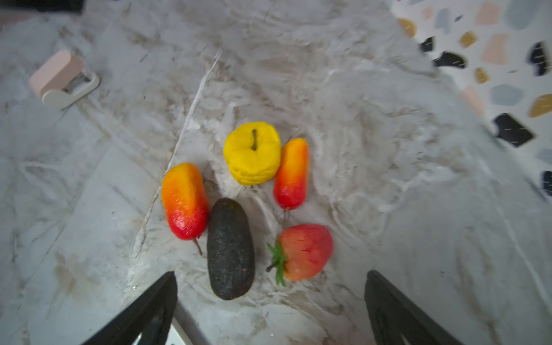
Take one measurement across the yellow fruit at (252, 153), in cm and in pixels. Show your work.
Real span ≈ 5.9 cm
Opposite edges: (224, 157), (280, 150)
Span in the image = √((280 − 224)² + (157 − 150)²) = 56 px
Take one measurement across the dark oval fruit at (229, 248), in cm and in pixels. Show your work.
Real span ≈ 4.5 cm
Opposite edges: (207, 249), (253, 247)
Span in the image = √((253 − 207)² + (249 − 247)²) = 46 px
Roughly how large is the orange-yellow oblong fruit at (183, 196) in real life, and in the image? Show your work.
Real span ≈ 7.6 cm
Opposite edges: (176, 166), (194, 238)
Span in the image = √((194 − 176)² + (238 − 166)²) = 74 px
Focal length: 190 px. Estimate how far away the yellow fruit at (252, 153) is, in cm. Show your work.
Distance from the camera = focal length × real span / span in the image = 190 × 5.9 / 56 = 20.0 cm
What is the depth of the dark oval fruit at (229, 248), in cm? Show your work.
Distance from the camera = focal length × real span / span in the image = 190 × 4.5 / 46 = 18.6 cm
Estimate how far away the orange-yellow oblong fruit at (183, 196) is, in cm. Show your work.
Distance from the camera = focal length × real span / span in the image = 190 × 7.6 / 74 = 19.5 cm
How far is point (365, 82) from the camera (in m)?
0.33
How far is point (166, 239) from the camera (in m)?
0.22
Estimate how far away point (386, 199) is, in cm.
26.7
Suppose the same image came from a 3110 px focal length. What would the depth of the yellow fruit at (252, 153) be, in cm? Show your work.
Distance from the camera = focal length × real span / span in the image = 3110 × 5.9 / 56 = 327.7 cm
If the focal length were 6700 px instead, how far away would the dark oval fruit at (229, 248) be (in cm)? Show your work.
Distance from the camera = focal length × real span / span in the image = 6700 × 4.5 / 46 = 655.4 cm
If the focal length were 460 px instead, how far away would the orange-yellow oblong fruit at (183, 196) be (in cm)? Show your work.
Distance from the camera = focal length × real span / span in the image = 460 × 7.6 / 74 = 47.2 cm
